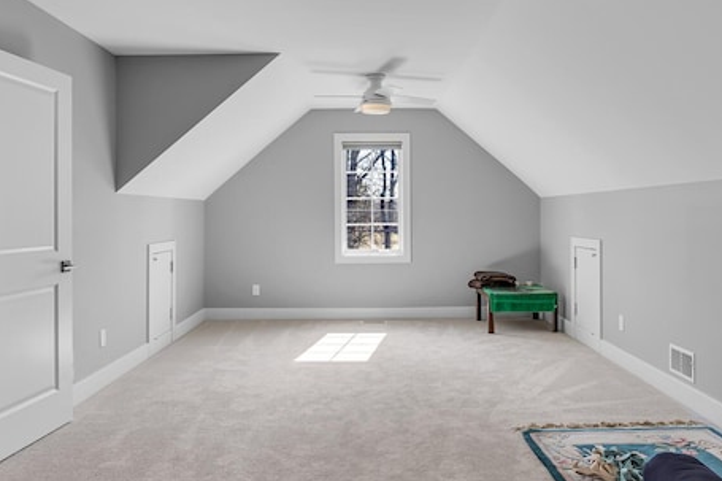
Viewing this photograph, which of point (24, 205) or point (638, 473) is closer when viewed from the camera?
point (638, 473)

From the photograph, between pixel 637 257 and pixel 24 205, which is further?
pixel 637 257

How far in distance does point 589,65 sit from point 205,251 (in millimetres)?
4725

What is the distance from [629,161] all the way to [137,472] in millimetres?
3394

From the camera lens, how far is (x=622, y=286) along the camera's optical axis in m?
4.53

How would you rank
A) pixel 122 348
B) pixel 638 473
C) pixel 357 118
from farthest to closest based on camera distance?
pixel 357 118, pixel 122 348, pixel 638 473

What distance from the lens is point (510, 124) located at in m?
5.10

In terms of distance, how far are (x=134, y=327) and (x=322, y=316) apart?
2359mm

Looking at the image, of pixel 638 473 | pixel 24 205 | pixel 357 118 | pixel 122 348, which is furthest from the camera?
pixel 357 118

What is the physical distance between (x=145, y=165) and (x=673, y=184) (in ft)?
11.9

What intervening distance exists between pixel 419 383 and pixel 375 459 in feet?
4.34

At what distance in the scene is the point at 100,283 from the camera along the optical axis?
165 inches

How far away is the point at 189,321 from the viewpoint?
20.3 feet

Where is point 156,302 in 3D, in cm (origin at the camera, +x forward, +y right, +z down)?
(524, -176, 53)

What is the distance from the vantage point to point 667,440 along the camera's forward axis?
3.05 metres

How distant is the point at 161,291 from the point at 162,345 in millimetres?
492

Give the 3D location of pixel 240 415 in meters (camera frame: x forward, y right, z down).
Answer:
(3.63, -0.72, 1.04)

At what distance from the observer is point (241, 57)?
4.35m

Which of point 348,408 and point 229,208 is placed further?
point 229,208

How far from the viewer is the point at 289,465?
2881 millimetres

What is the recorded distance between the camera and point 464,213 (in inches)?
262

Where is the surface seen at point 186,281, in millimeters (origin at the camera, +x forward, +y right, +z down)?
(6095, -1755, 410)

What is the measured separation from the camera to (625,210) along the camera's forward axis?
4.40 meters
